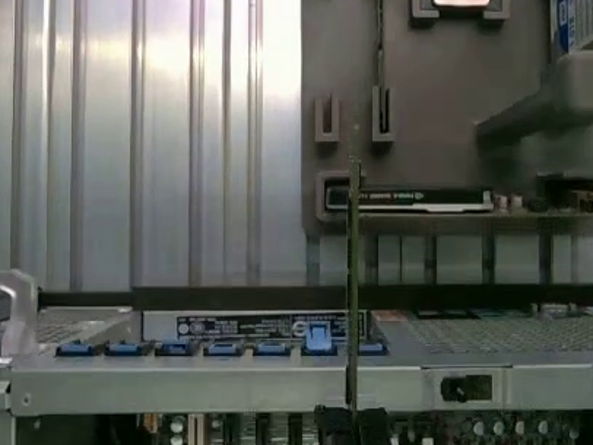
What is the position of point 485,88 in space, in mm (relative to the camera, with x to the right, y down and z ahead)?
(128, -91, 381)

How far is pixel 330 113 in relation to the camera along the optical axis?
1.237ft

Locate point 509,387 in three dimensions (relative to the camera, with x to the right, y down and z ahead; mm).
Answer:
(82, 63, 218)

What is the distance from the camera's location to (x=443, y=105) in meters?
0.38

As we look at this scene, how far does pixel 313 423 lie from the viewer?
0.37 m

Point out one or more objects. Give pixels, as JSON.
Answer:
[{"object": "ram", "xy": [354, 276]}]

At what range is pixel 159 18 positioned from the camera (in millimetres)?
393

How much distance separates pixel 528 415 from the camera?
1.198 ft

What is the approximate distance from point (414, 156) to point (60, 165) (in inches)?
9.32

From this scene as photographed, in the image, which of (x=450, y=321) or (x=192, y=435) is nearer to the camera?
(x=450, y=321)

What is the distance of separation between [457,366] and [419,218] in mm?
108

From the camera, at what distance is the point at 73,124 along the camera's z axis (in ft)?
1.29

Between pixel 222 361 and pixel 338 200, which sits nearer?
pixel 222 361

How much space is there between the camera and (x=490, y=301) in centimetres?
36.9

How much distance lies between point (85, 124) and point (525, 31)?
0.999ft

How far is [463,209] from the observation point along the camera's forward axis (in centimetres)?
30.7

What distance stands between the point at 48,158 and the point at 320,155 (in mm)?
182

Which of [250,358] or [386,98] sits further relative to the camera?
[386,98]
